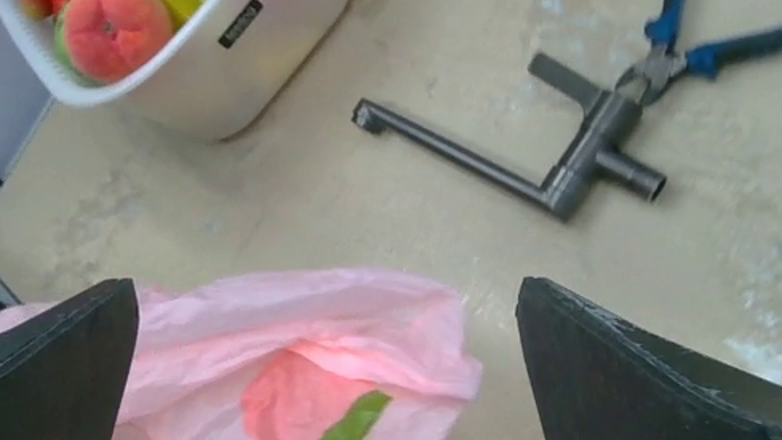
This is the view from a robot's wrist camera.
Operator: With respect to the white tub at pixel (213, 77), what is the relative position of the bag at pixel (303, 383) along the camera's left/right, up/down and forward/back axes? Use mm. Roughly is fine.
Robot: right 86, down 153 and back 316
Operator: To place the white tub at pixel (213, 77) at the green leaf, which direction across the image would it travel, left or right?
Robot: right
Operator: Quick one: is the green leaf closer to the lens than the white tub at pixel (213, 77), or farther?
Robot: closer
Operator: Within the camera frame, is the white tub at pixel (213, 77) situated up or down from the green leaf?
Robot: up
